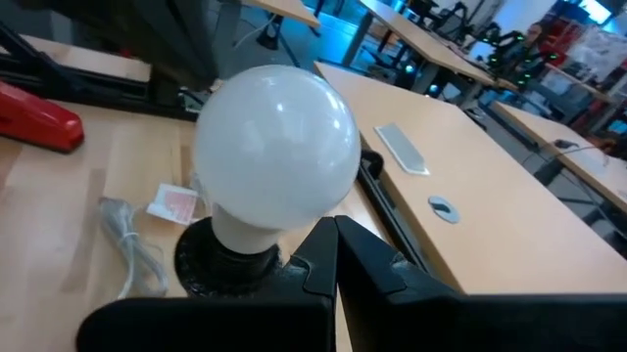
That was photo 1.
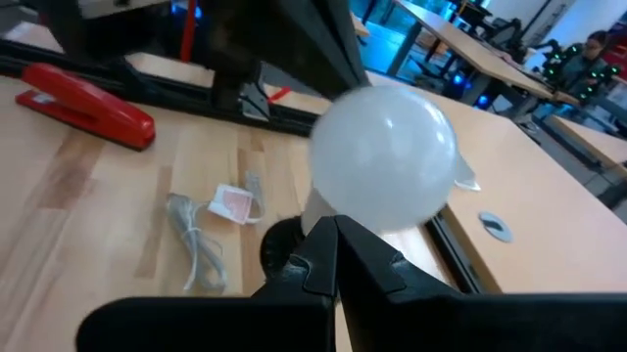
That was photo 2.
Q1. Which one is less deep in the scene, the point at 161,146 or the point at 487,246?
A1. The point at 161,146.

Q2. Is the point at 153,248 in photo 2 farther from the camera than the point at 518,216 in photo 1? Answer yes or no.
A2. No.

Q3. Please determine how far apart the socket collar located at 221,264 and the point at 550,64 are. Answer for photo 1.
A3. ~4966 millimeters.

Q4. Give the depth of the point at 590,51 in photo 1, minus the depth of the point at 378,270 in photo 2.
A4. 3542 millimeters.

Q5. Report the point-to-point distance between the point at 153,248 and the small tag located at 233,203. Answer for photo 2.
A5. ~115 millimeters.

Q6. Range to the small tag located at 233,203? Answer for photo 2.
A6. ~435 millimeters.

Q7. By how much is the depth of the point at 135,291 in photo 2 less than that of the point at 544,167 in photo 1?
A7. 1259 millimeters.

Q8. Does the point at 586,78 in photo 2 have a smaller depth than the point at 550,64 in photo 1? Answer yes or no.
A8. Yes.

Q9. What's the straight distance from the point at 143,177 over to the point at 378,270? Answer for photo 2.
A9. ~427 millimeters.

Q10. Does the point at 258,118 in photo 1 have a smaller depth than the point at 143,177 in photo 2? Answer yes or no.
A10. Yes.

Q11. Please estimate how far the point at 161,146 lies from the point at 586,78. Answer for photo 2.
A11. ~3847 millimeters.

